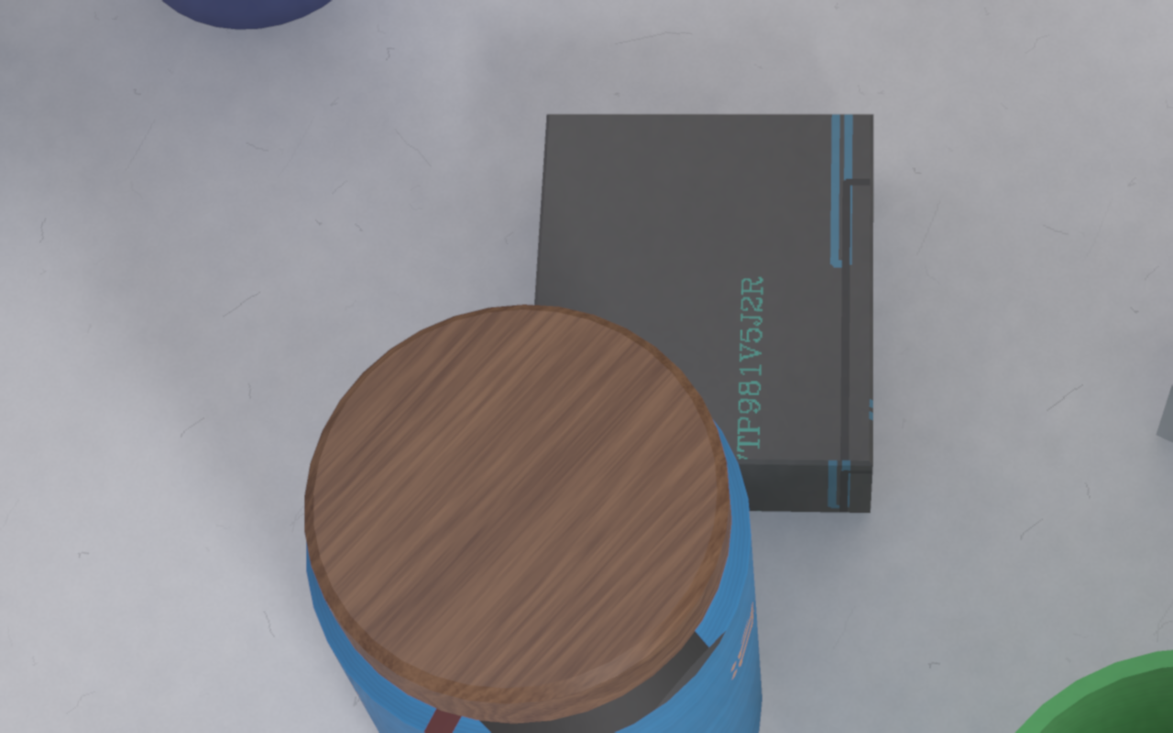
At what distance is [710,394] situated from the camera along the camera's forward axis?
515 millimetres

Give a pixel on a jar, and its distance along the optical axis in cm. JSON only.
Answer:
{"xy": [533, 536], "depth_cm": 40.6}

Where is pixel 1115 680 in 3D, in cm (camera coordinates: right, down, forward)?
(9.0, 5.4, 42.2)

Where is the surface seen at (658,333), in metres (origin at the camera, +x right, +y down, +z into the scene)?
(0.015, -0.007, 0.522)

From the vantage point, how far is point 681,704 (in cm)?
42.0

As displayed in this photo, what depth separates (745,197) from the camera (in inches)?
21.03

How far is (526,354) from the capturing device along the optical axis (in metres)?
0.420

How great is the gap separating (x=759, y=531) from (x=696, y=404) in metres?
0.124

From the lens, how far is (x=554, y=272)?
1.740 feet

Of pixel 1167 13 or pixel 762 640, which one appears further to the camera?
pixel 1167 13

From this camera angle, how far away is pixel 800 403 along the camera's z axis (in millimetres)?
513

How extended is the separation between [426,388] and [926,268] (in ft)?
0.568

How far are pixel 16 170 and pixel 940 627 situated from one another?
242 millimetres

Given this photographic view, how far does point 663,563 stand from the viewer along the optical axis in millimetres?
402

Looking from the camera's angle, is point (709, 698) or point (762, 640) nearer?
point (709, 698)

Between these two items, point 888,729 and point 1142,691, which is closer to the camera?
point 1142,691

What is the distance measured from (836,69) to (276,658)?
0.618 ft

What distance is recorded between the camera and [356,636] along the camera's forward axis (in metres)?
0.403
